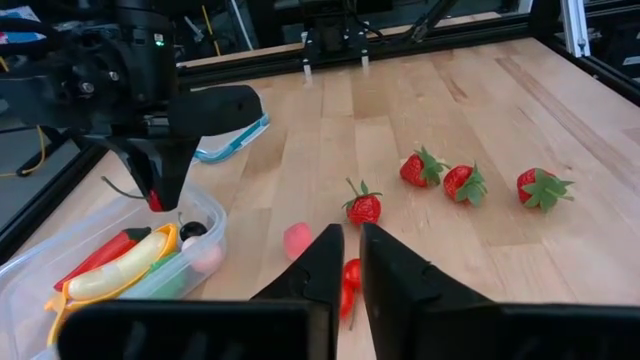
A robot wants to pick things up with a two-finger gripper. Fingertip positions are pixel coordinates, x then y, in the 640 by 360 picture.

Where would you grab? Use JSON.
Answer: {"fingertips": [[429, 199], [501, 190]]}

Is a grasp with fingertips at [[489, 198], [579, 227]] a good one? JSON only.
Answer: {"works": false, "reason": "slips"}

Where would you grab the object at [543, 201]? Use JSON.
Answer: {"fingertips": [[497, 184], [584, 210]]}

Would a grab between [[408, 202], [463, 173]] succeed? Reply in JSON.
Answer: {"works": false, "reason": "slips"}

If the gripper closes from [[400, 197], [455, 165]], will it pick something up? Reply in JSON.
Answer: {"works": true}

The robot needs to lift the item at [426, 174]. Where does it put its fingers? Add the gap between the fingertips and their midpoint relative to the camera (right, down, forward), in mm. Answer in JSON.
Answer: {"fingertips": [[391, 187], [444, 160]], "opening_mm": 69, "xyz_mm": [97, -10, 331]}

